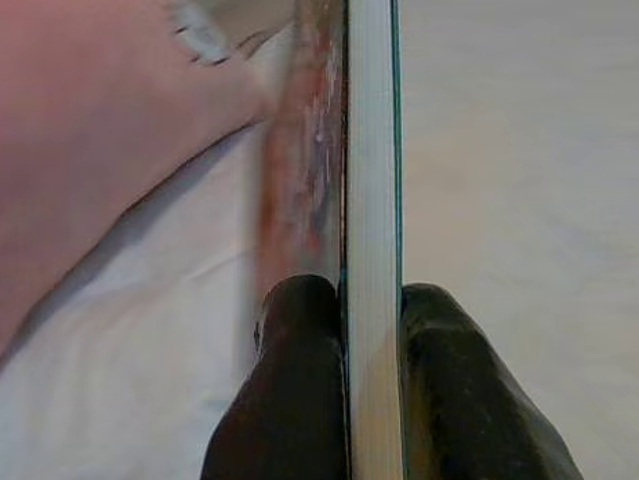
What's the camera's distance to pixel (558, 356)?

28.3 centimetres

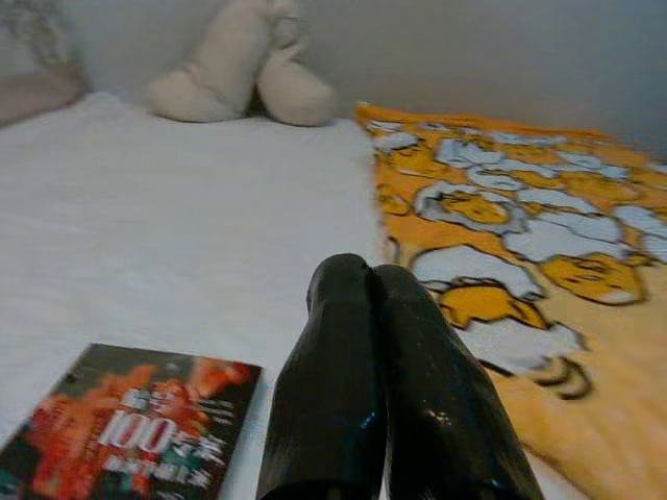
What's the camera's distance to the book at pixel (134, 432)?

27.6 centimetres

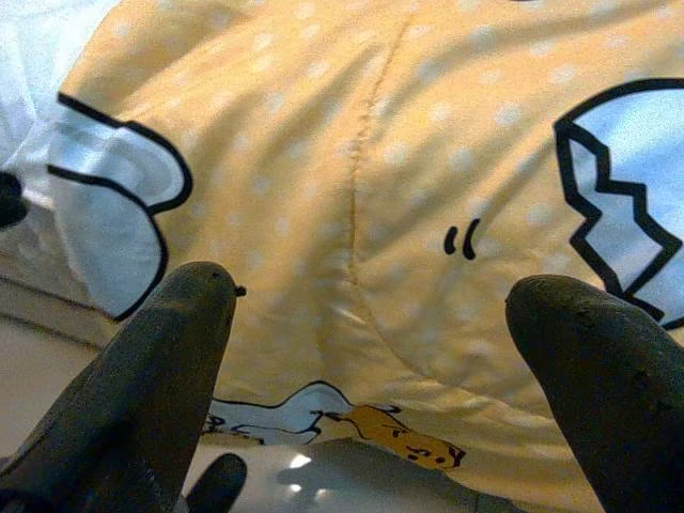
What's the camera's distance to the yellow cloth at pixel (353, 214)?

22.2 centimetres

